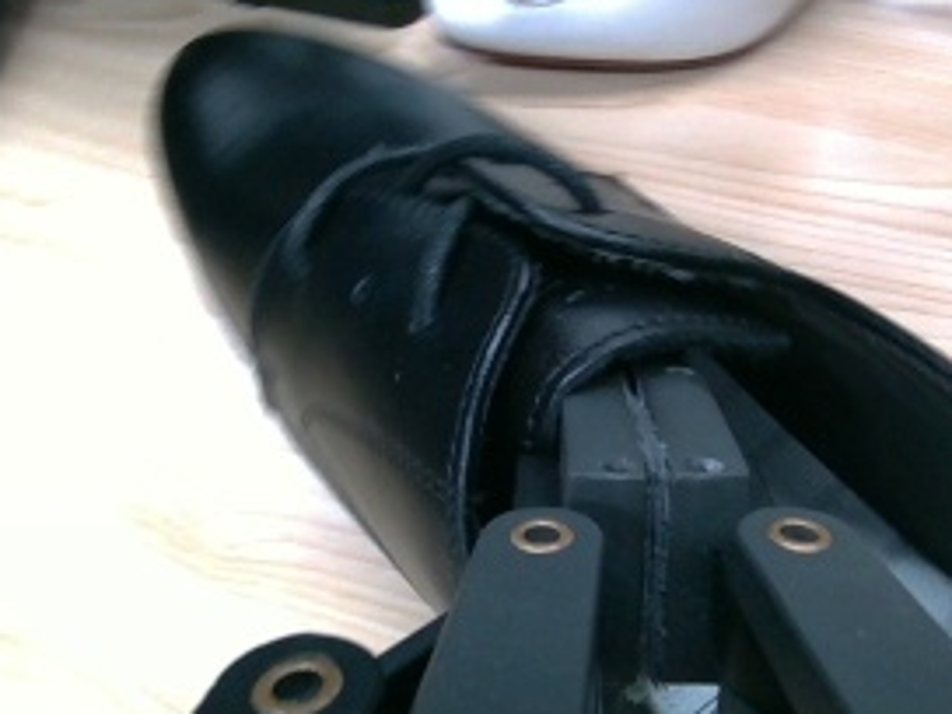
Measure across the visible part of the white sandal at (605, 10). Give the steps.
Actual size ≈ 11.2 cm
Endpoints: (425, 10), (792, 10)
Size in pixels = 792 - 425 = 367 px
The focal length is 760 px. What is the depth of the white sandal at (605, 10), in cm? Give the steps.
Depth = focal length * actual size / size in pixels = 760 * 11.2 / 367 = 23.2 cm
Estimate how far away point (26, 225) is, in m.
0.250
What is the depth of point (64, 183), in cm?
25.6
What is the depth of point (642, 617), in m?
0.083
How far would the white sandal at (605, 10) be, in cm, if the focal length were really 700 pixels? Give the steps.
Depth = focal length * actual size / size in pixels = 700 * 11.2 / 367 = 21.4 cm
